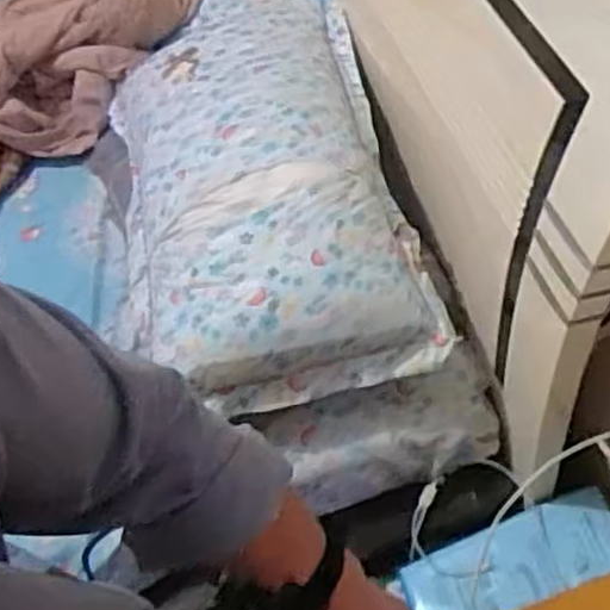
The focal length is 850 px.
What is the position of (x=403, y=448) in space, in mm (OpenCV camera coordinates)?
(135, 195, 1185)

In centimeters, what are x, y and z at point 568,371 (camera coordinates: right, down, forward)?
(36.1, 9.0, 115.9)

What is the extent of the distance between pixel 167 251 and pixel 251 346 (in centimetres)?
19.7

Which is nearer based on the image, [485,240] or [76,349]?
[76,349]

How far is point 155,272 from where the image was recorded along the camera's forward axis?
1190 mm

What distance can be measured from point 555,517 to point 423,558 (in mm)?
192

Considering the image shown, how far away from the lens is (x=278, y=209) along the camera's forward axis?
111.6 cm

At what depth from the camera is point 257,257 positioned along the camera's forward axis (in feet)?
3.603

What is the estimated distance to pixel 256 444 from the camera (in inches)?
22.19

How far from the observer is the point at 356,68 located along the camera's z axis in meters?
1.395

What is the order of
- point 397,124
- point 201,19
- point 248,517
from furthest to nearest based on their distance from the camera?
1. point 201,19
2. point 397,124
3. point 248,517

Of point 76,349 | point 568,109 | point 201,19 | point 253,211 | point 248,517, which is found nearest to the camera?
point 76,349

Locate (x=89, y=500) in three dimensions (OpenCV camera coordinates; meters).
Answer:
(-0.112, 0.102, 0.472)

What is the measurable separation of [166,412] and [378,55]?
3.520 ft

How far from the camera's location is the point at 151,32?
1581 mm

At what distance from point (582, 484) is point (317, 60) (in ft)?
2.484

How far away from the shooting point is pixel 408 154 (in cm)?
141.1

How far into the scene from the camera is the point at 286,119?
1192mm

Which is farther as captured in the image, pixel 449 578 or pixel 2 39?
pixel 2 39

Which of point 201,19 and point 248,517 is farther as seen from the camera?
point 201,19

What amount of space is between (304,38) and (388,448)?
67.7 centimetres

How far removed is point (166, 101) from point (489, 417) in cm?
68.9

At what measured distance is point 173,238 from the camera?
3.836 feet
